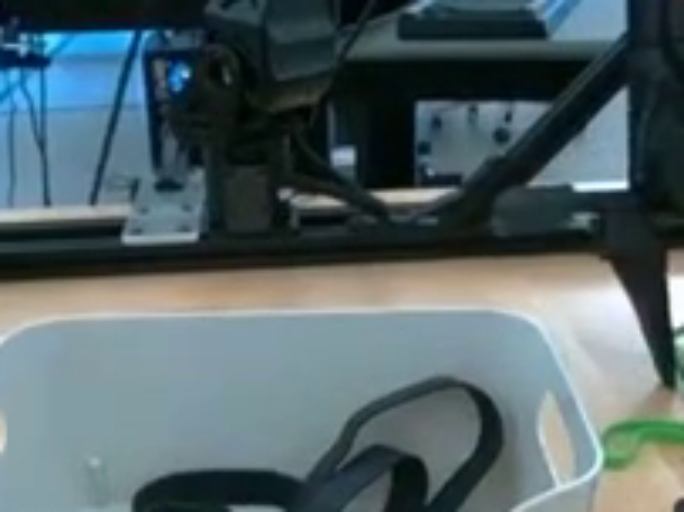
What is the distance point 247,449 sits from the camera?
1.373 ft

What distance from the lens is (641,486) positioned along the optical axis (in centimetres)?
43.9

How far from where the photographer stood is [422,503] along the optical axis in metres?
0.40

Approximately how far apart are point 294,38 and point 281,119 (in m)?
0.06

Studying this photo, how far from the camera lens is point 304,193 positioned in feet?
2.50

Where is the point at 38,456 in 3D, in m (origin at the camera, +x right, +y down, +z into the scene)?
(-0.113, 0.075, 0.396)

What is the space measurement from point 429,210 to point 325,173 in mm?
80

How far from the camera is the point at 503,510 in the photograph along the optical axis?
1.287 ft

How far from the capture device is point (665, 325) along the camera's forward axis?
0.53 m

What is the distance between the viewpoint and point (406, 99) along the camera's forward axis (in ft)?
4.00

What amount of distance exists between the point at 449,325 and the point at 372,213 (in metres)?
0.34

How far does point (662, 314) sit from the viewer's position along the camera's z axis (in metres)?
0.53

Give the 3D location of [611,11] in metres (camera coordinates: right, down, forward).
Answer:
(0.294, -0.264, 1.261)

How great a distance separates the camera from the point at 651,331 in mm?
532

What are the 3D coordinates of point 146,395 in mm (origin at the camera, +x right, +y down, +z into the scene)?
(-75, 54, 412)

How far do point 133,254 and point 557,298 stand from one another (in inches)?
10.45

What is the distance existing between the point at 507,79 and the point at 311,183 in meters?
0.47
